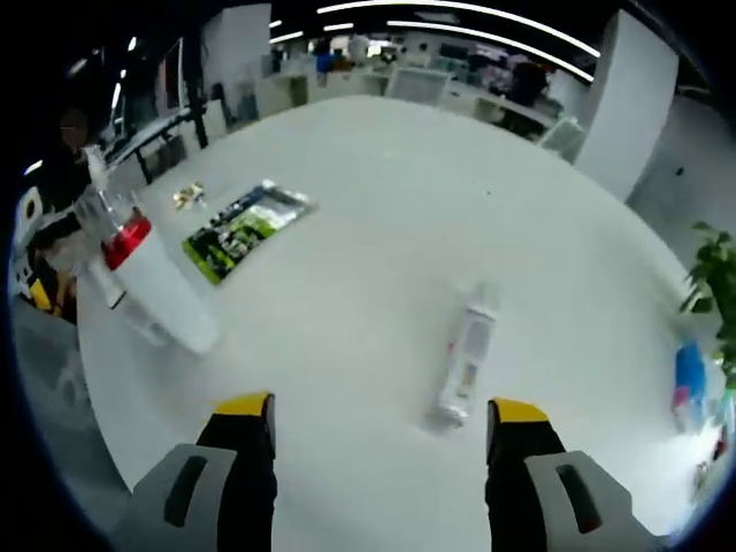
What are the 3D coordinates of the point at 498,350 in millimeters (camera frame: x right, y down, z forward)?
(101, 55, 191)

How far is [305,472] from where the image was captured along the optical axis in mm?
126

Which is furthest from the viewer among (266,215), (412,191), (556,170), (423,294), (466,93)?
(466,93)

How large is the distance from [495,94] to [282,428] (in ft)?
10.173

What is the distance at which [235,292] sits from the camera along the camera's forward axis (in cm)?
20.5

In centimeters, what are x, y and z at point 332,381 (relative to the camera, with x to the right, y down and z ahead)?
(-3.7, 7.0, 16.8)

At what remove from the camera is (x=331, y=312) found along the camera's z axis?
0.203m

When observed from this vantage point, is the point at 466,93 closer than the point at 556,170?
No

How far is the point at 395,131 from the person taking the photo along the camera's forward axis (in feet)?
1.595

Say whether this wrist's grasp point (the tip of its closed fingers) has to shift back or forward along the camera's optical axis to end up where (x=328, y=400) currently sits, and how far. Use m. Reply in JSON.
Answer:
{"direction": "forward", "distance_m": 0.032}

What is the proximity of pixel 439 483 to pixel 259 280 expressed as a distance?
0.234 meters

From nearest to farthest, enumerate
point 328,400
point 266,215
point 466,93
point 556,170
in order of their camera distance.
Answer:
point 328,400 < point 266,215 < point 556,170 < point 466,93

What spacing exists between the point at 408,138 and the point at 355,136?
11.5 centimetres

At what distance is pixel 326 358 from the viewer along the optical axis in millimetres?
178

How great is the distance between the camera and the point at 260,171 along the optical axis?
0.348 m

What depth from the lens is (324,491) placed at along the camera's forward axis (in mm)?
118

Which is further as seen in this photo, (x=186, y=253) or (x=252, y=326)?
(x=186, y=253)

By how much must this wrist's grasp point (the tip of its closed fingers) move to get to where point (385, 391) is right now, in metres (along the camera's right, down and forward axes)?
(-0.009, 0.021, 0.039)

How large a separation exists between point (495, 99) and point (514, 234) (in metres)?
2.283

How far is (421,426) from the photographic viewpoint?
15.2 centimetres

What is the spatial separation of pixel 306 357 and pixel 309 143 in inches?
17.25

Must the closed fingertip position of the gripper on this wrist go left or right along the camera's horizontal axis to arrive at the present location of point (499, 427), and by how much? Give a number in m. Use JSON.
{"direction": "right", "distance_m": 0.035}

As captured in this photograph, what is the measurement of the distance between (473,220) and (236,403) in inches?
12.24

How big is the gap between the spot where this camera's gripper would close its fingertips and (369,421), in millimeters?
51

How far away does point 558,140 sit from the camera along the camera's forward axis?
110.4 cm

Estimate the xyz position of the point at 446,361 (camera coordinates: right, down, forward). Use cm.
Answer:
(5.1, 5.9, 18.3)

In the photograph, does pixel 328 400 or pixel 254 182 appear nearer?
pixel 328 400
